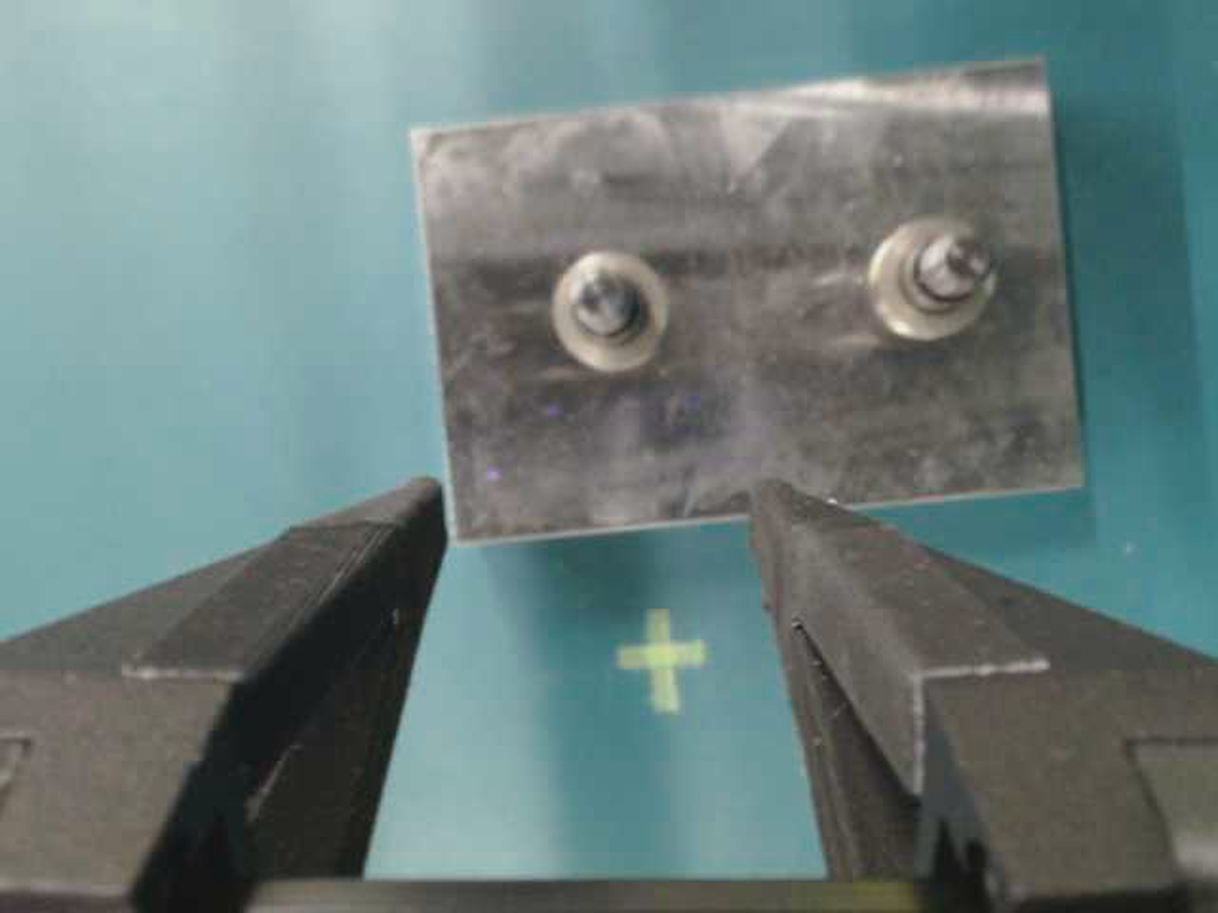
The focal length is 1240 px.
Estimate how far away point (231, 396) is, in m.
0.32
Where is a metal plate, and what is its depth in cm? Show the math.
Pixel: (758, 198)
Opposite edges: (437, 331), (1065, 272)
Size in the image = √((1065 − 437)² + (331 − 272)²) = 631 px
Physical size ≈ 14.8 cm
Distance from the camera = focal length × physical size ÷ size in the image = 1240 × 14.8 ÷ 631 = 29.1 cm
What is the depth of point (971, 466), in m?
0.29
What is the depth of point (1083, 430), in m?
0.31
